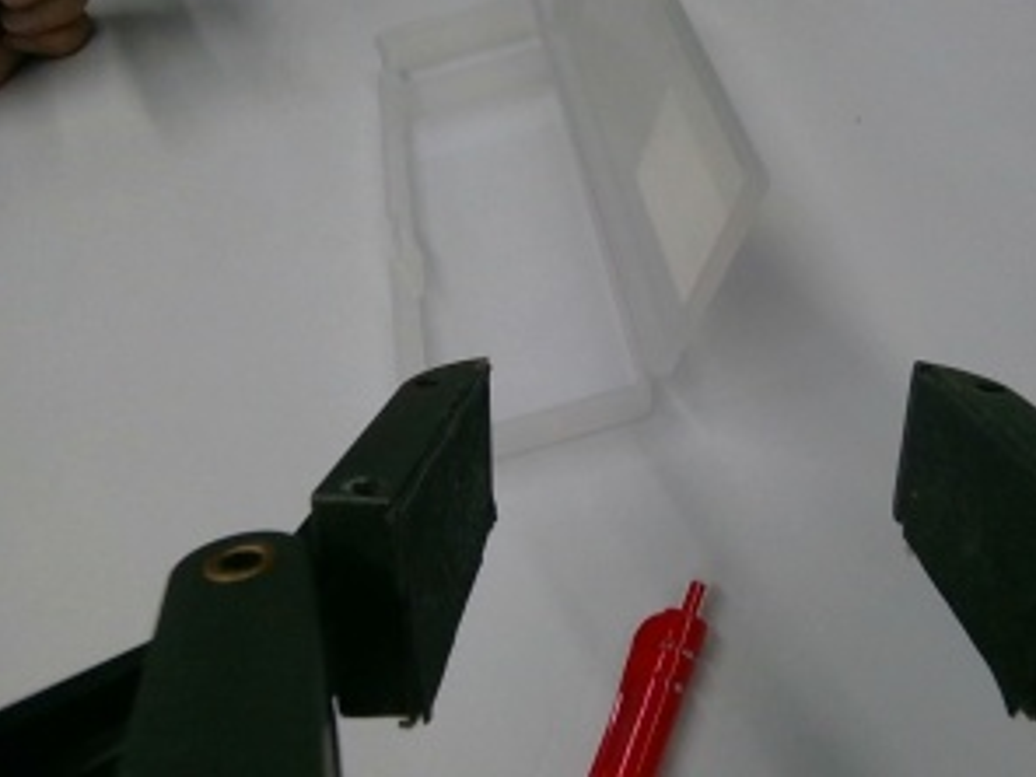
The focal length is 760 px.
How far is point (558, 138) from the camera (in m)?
0.303
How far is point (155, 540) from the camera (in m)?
0.230
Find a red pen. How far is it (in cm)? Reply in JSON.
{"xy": [670, 631], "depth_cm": 18.7}
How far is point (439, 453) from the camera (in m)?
0.079
